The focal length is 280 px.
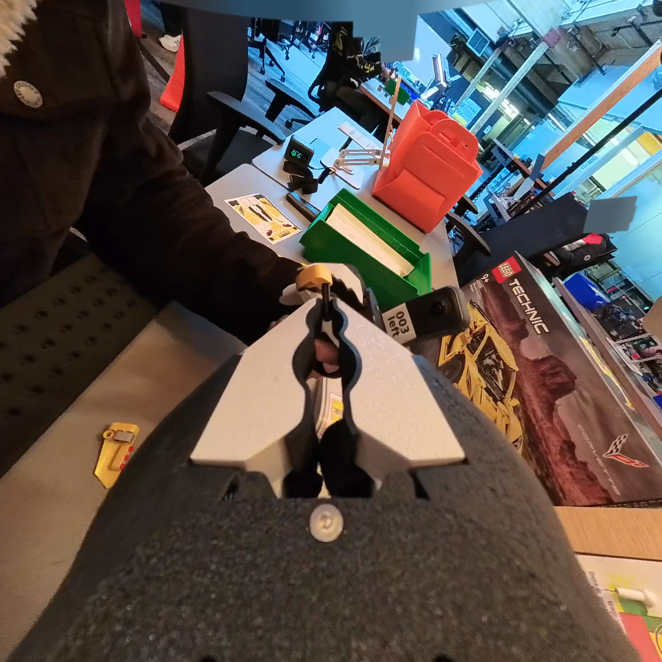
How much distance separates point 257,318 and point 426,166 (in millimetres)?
894

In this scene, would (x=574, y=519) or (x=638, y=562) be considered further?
(x=574, y=519)

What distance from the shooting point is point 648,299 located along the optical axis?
346.3 cm

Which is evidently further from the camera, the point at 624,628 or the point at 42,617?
the point at 624,628

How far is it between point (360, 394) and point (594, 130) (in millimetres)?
6975

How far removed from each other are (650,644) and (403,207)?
3.535ft

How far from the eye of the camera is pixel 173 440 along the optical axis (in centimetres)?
6.8

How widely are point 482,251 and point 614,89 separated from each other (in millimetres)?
5000

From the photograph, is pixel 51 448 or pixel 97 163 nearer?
pixel 51 448

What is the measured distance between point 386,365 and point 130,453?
30.3cm

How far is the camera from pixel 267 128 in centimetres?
84.0

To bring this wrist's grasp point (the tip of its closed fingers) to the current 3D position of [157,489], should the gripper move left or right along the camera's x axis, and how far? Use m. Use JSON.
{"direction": "left", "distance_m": 0.036}

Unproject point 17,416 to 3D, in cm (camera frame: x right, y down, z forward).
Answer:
(-26.6, 7.3, 23.6)

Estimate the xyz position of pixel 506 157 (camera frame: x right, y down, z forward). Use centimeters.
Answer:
(228.0, -225.3, 361.1)

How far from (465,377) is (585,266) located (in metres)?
3.810

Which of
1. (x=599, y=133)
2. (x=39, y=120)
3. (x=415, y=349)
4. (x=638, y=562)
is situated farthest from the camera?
(x=599, y=133)

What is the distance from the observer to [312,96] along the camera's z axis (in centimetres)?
288.5

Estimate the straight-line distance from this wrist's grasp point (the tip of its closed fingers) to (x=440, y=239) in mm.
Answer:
1184

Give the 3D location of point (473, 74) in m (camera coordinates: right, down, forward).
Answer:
(2.540, -4.572, 4.947)

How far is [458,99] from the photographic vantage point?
4639 millimetres

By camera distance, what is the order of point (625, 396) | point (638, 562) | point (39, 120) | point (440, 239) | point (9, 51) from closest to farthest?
point (9, 51) < point (39, 120) < point (638, 562) < point (625, 396) < point (440, 239)

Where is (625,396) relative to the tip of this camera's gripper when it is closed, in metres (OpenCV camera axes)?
(0.347, 0.092, 0.174)

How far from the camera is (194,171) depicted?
100.0 centimetres

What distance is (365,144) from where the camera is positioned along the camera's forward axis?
1.410 m

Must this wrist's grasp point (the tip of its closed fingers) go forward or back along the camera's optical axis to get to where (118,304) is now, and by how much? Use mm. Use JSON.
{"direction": "forward", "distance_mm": 176}

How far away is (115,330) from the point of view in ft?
1.030

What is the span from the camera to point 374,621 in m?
0.039
